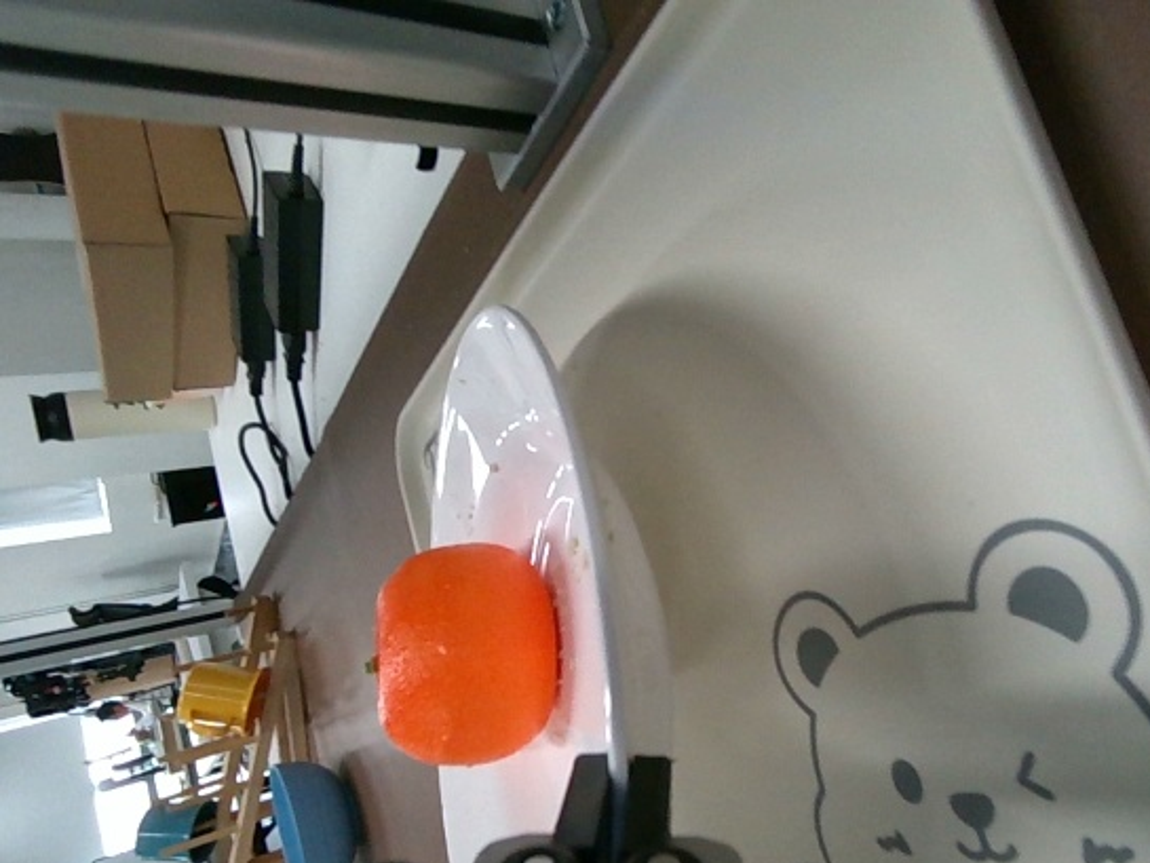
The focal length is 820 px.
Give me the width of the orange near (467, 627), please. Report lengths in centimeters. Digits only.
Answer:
5.5
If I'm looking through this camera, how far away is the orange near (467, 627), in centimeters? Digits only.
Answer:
23.8
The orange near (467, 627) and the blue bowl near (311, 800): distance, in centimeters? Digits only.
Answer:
61.5
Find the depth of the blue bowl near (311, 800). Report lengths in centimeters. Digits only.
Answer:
73.8
